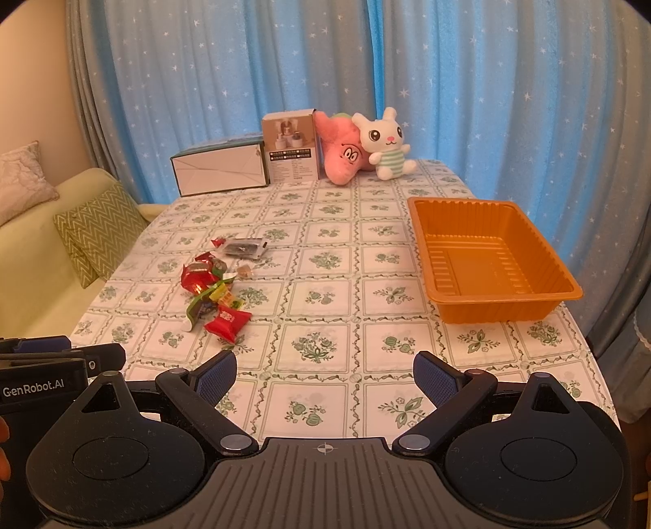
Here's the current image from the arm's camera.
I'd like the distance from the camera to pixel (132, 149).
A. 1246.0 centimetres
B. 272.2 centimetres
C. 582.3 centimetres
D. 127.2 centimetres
D.
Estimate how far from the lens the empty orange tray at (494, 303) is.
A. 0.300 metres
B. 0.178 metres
A.
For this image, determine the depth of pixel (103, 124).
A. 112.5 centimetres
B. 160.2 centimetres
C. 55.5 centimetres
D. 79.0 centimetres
A.
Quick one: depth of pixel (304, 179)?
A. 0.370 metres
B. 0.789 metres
B.
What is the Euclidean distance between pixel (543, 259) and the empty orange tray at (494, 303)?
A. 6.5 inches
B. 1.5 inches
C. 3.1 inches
A.
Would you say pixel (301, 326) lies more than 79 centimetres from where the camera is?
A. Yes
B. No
B.
